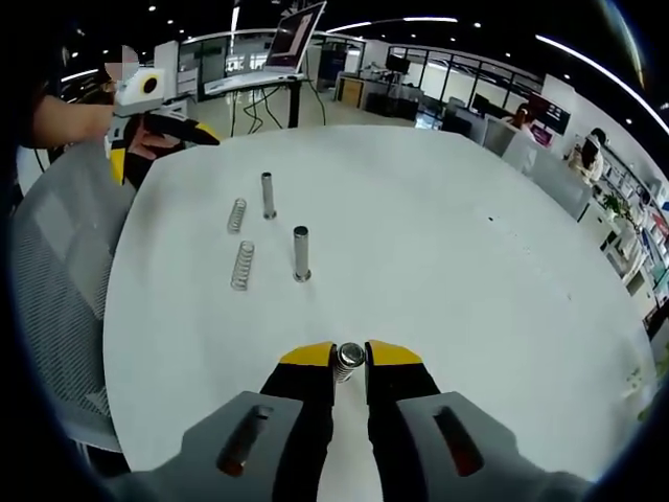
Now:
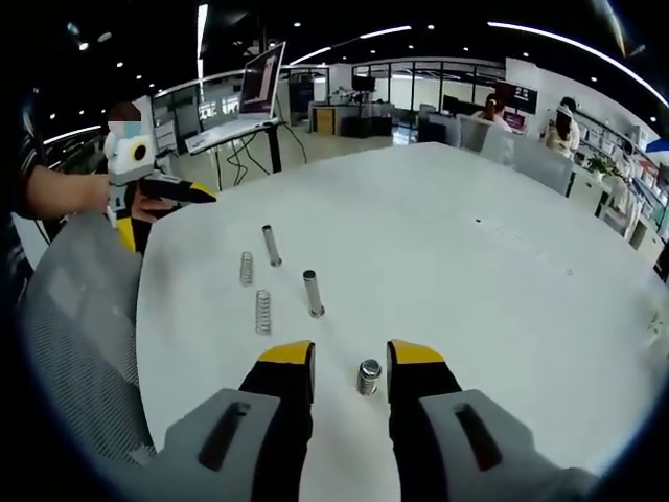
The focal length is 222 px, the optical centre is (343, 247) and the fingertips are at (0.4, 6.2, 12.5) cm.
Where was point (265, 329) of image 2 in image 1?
[241, 284]
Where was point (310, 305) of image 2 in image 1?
[296, 267]
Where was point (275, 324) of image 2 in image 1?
[253, 281]
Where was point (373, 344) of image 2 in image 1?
[355, 324]
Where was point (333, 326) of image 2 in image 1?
[316, 293]
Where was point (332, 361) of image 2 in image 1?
[308, 333]
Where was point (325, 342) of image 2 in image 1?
[305, 310]
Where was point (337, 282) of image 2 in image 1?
[328, 246]
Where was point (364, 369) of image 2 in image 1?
[342, 355]
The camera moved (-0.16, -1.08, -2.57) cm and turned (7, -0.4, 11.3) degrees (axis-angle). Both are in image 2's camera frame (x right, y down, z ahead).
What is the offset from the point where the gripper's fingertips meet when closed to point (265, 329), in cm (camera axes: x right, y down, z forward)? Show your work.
Match in image 1: (241, 284)
Lens distortion: too large to triangulate
Estimated depth ~ 21.3 cm
Right of the camera ~ -8.2 cm
Down from the camera ~ 8.6 cm
From the fingertips = (right, down, depth) - fingertips = (-8.2, 8.6, 21.3) - (0.4, 6.2, 12.5) = (-8.6, 2.4, 8.8) cm
Between the fingers? no
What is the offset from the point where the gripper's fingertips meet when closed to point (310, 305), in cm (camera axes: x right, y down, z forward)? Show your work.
Match in image 1: (296, 267)
Lens distortion: small
Corrected for the turn = (296, 267) rotated by (-7, 0.4, -11.3) degrees = (304, 303)
Disparity in x = 304 - 310 = -6 px, too small to triangulate
Estimated depth ~ 22.1 cm
Right of the camera ~ -3.3 cm
Down from the camera ~ 6.0 cm
From the fingertips = (right, down, depth) - fingertips = (-3.3, 6.0, 22.1) - (0.4, 6.2, 12.5) = (-3.7, -0.2, 9.6) cm
Between the fingers? no
